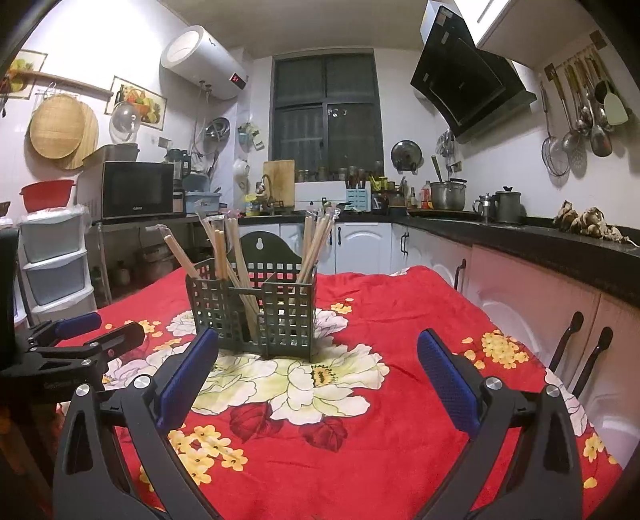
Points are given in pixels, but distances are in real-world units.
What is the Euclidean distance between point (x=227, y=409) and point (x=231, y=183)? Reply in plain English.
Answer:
The estimated distance from point (x=231, y=183) to point (x=227, y=409) is 2.17 m.
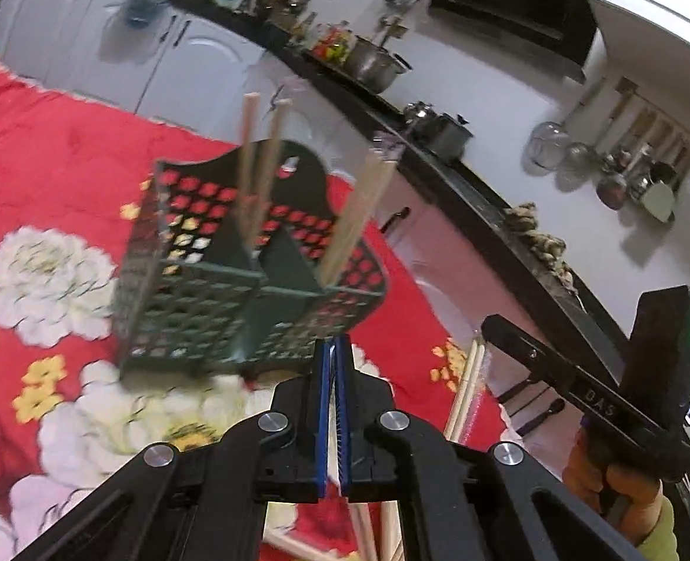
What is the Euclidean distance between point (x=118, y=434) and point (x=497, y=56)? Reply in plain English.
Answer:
The estimated distance from point (x=497, y=56) to point (x=118, y=434) is 1.59 m.
